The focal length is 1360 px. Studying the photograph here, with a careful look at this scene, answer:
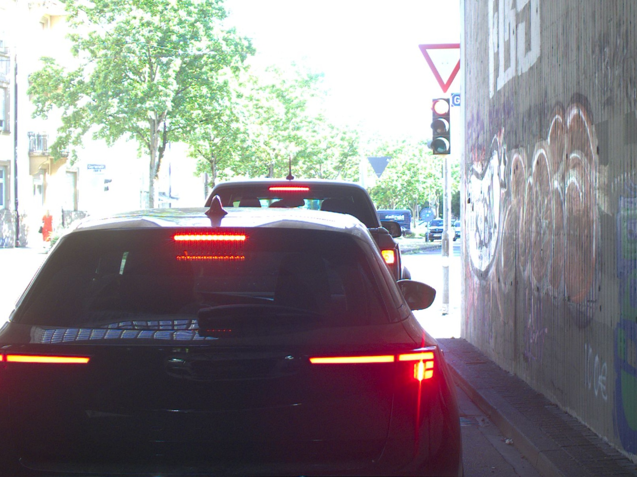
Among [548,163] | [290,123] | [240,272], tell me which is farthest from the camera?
[290,123]

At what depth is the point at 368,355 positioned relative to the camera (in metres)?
4.38

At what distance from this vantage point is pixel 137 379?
4.34 metres

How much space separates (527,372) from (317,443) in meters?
7.78

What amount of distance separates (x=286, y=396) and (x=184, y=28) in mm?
50631

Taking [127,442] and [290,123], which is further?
[290,123]

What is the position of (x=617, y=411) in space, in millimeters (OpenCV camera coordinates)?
(1848, 1061, 8398)

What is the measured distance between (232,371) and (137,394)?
31cm

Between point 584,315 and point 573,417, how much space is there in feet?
2.52

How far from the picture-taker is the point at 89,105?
182 feet

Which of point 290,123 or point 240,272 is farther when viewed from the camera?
point 290,123

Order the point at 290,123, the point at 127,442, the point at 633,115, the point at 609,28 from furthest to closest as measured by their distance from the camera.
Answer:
1. the point at 290,123
2. the point at 609,28
3. the point at 633,115
4. the point at 127,442

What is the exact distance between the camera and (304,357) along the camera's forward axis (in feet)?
14.1

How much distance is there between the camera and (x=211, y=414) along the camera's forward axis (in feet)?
14.0

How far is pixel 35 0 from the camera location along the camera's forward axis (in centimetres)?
6109

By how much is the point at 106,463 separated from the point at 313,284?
2.99ft

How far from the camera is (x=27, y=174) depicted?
199 feet

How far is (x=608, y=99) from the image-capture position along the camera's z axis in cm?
863

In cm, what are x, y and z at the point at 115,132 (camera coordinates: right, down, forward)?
(-902, -469, 6078)

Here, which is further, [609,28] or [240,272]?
[609,28]

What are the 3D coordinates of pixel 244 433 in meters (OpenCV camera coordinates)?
(-0.23, 0.61, 4.26)

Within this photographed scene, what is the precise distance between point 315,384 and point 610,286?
15.3 feet

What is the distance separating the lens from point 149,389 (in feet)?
14.1
